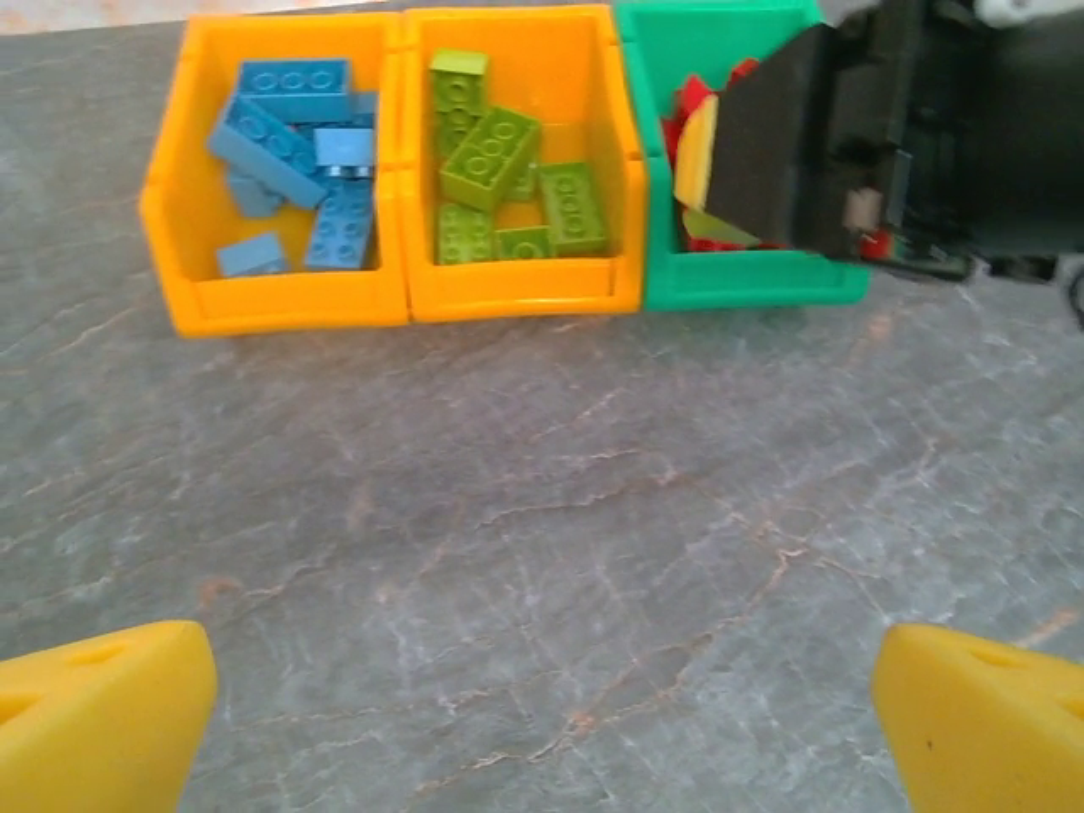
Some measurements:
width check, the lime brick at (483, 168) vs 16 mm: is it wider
yes
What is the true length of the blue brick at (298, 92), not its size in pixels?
roughly 66 mm
